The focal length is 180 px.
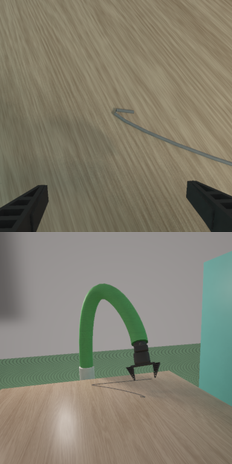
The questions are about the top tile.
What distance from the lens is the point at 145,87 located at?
186 millimetres

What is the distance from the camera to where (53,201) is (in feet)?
0.51

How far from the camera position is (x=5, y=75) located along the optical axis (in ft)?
0.69

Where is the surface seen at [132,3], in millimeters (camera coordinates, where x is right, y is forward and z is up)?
(21, 233, 142)

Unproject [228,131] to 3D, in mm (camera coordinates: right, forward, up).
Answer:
(95, 164, -13)

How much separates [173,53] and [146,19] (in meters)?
0.06

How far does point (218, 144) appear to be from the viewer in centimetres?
16.0

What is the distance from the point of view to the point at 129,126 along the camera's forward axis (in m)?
0.17

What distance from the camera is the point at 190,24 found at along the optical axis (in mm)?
211

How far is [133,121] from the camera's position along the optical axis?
0.17m

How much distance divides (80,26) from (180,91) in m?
0.14

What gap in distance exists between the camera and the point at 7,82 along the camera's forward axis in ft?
0.68

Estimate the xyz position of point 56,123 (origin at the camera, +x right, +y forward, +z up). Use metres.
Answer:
(-0.060, 0.181, -0.007)

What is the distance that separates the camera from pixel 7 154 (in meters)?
0.17
